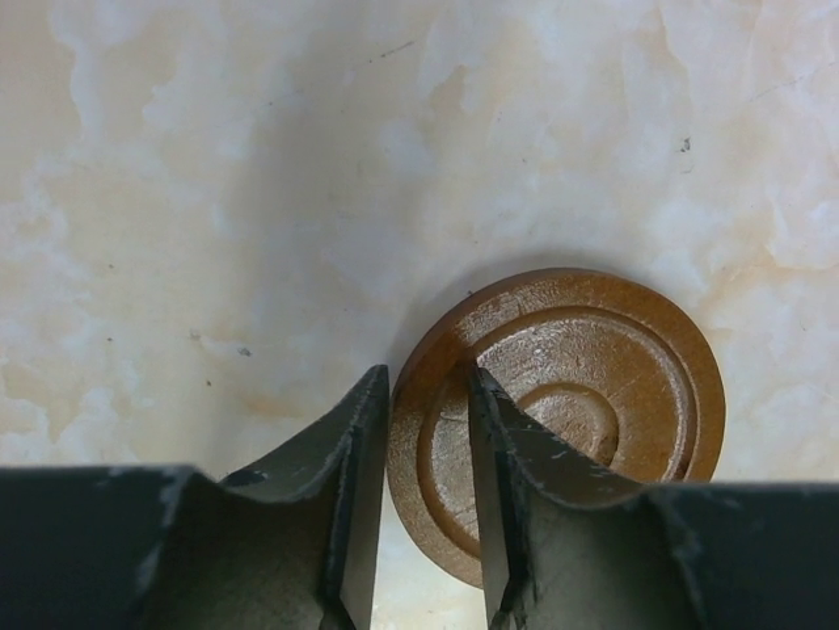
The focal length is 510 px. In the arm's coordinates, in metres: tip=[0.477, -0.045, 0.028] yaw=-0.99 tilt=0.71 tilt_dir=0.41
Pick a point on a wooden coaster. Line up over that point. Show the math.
Wooden coaster: at (593, 351)
Where the gripper would land: (428, 379)
Error right in the image ≈ 0.050 m
Error up in the image ≈ 0.007 m
Image right, in the arm's axes = (cos(yaw), sin(yaw)) = (cos(-0.99), sin(-0.99)) = (0.549, -0.836)
Image up, in the arm's axes = (-sin(yaw), cos(yaw)) = (0.836, 0.549)
Move = error right × image right + error up × image up = 0.050 × (0.549, -0.836) + 0.007 × (0.836, 0.549) = (0.033, -0.038) m
New position = tip + move = (0.477, -0.045) + (0.033, -0.038) = (0.510, -0.083) m
Distance to move = √(0.033² + (-0.038)²) = 0.050 m
Lined up already (within 0.02 m)? 0.050 ≥ 0.02, so no
